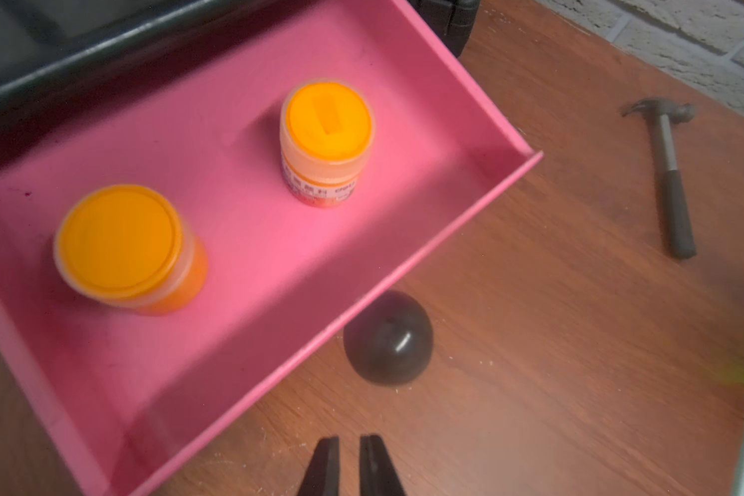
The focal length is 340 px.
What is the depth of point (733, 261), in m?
0.292
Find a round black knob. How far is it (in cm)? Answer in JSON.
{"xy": [384, 365], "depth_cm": 22.6}
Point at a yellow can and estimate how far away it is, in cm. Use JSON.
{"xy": [128, 251], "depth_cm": 10.0}
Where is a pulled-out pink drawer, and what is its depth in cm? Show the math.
Location: (135, 386)
Edge pixels: (7, 361), (415, 13)
Size in pixels = √((415 − 7)² + (361 − 13)²) = 536 px
Actual size ≈ 20.5 cm
Distance = focal length × actual size ÷ size in pixels = 340 × 20.5 ÷ 536 = 13.0 cm
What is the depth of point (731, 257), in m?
0.294
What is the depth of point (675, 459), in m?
0.236
